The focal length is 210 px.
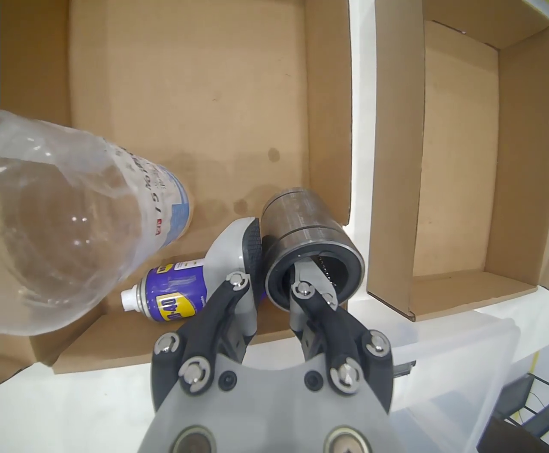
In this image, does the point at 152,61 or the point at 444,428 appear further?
the point at 444,428

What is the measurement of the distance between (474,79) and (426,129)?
108 mm

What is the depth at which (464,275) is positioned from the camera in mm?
264

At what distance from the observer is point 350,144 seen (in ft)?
0.455

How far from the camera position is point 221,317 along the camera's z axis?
8.2 cm

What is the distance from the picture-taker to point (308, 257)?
0.114 metres

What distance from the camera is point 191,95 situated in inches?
6.66

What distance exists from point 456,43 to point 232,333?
38.5cm

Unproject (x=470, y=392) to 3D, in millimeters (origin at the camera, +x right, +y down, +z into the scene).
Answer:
(364, 286, 328)

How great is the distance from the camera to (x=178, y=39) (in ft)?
0.524

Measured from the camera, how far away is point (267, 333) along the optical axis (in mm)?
149

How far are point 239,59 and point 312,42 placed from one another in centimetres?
6.6

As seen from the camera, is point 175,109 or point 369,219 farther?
point 369,219

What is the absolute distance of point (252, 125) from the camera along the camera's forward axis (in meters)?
0.183

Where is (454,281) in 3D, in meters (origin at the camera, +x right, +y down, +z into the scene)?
(0.233, 0.057, 0.247)

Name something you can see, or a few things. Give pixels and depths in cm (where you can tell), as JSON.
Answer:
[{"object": "steel sleeve", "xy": [309, 227], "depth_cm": 11.3}, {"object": "clear bottle", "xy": [64, 223]}]

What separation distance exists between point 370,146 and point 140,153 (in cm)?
22.0

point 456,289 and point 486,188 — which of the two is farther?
point 486,188
